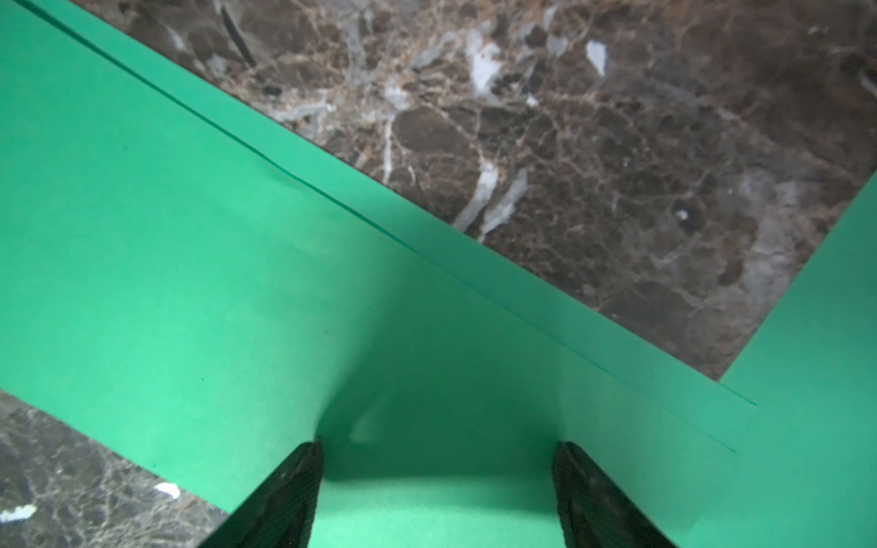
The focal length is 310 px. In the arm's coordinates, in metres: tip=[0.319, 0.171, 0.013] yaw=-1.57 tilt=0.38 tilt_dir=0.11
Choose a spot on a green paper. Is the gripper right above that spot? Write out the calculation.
Green paper: at (239, 305)
Spot straight below the gripper: (435, 450)
Offset right in the picture ≈ -0.062 m
Offset up in the picture ≈ 0.043 m
Picture right, in the arm's axes = (cos(yaw), sin(yaw)) = (cos(-1.57), sin(-1.57)) = (0.001, -1.000)
Picture up, in the arm's axes = (-sin(yaw), cos(yaw)) = (1.000, 0.001)
Move = offset right × picture right + offset up × picture up = -0.062 × (0.001, -1.000) + 0.043 × (1.000, 0.001) = (0.043, 0.062) m
New position = tip + move = (0.319, 0.171) + (0.043, 0.062) = (0.362, 0.233) m
Length of the move = √(0.043² + 0.062²) = 0.075 m
Lined up (within 0.02 m)? 0.075 ≥ 0.02, so no
